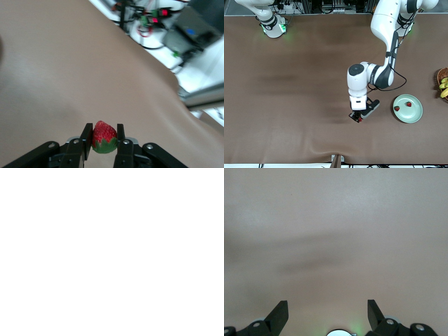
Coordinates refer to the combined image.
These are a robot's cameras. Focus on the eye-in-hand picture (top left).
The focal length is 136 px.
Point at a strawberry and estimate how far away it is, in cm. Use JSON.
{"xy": [104, 137], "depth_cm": 13.6}
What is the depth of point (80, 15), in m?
0.374
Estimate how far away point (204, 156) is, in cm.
33.0
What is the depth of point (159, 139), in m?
0.317
